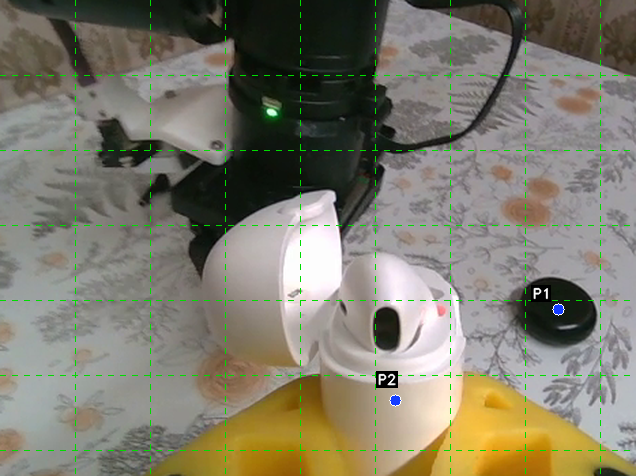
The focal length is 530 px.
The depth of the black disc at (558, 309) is 0.33 metres.
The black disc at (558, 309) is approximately 0.05 metres in width.
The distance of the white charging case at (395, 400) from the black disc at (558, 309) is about 0.29 metres.
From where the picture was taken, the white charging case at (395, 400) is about 0.07 metres away.
